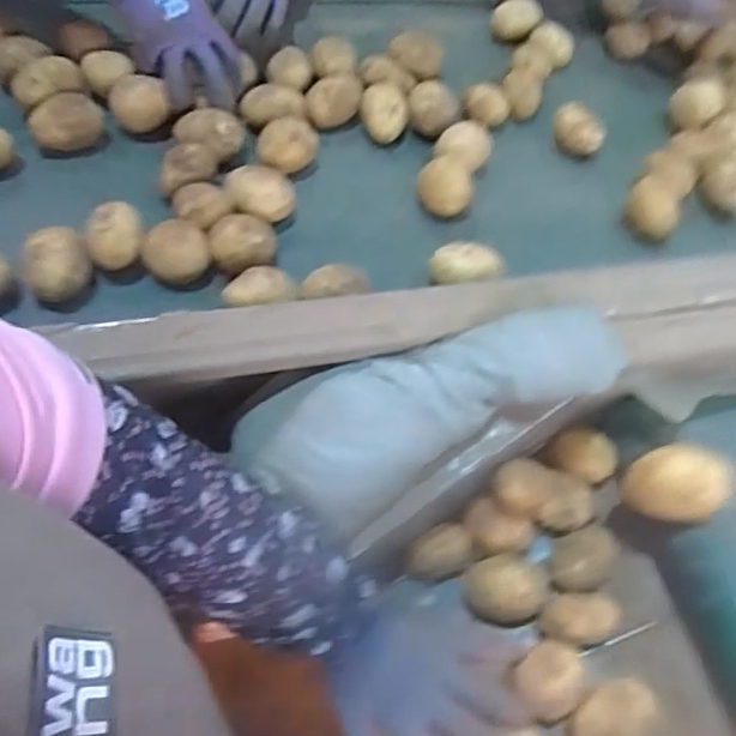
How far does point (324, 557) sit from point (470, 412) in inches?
5.80

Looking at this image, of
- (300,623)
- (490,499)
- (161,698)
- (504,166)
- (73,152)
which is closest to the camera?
(161,698)

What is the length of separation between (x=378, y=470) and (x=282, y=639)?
133 millimetres

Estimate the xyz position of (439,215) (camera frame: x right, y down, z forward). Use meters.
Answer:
(0.068, -0.146, 0.658)

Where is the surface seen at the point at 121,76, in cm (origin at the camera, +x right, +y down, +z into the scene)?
(-23.8, -28.2, 66.5)

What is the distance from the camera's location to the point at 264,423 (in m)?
0.51

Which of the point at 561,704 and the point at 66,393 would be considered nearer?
the point at 66,393

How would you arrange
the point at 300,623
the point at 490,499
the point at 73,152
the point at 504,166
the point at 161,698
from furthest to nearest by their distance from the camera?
the point at 504,166
the point at 73,152
the point at 490,499
the point at 300,623
the point at 161,698

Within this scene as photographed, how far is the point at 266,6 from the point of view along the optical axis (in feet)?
2.30

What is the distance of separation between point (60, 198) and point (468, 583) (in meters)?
0.50

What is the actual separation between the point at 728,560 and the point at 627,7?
696 millimetres

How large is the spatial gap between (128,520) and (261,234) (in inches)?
12.34

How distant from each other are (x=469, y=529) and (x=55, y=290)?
0.39m

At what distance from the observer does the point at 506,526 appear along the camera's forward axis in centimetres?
57.2

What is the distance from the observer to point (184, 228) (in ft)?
1.85

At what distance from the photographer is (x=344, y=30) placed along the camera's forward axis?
85.2cm

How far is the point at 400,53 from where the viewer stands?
29.39 inches

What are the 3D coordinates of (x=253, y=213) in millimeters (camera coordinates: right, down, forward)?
(-99, -134, 597)

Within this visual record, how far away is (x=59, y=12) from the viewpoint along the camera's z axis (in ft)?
2.63

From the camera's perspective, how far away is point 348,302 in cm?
53.1

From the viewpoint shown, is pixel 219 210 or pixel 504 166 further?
pixel 504 166

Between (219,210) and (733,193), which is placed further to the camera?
(733,193)

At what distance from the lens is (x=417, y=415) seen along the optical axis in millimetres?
496
